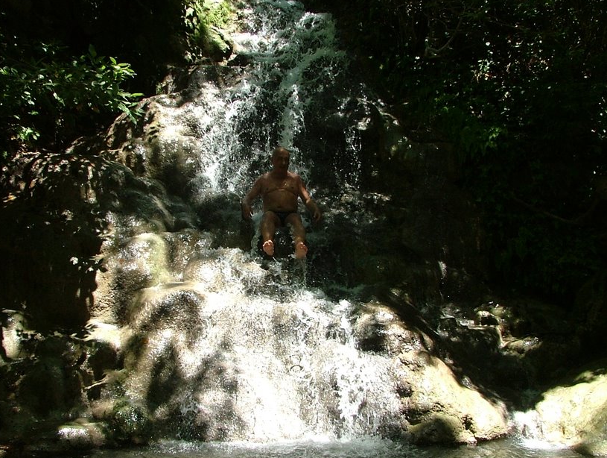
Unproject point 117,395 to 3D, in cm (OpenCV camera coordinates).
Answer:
(-177, 159, 562)

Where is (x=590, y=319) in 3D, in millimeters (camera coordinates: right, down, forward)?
(3347, 1057, 6909)

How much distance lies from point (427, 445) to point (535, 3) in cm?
723

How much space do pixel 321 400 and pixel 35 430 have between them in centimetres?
260

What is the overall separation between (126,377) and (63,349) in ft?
2.34

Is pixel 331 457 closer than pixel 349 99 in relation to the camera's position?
Yes

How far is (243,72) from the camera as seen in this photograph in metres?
10.5

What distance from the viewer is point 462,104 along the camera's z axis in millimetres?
9250

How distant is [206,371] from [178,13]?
7281mm

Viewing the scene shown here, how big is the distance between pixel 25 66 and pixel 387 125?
5214mm

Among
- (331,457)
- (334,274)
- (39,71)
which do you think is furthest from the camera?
(334,274)

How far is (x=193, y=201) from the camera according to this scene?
8.44 meters

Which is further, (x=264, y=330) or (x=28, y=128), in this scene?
(x=28, y=128)

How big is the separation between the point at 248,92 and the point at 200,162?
1825mm

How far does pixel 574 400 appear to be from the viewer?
582cm

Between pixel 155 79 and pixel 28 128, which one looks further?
pixel 155 79

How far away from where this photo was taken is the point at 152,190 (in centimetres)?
797

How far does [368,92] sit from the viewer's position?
10400mm

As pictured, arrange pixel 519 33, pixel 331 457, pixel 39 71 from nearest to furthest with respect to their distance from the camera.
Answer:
pixel 331 457, pixel 39 71, pixel 519 33

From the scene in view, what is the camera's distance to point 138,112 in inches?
294

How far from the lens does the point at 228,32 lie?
38.8 feet

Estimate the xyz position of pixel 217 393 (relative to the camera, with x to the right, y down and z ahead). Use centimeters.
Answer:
(-82, 157, 563)

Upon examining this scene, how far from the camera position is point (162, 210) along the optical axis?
7644 millimetres
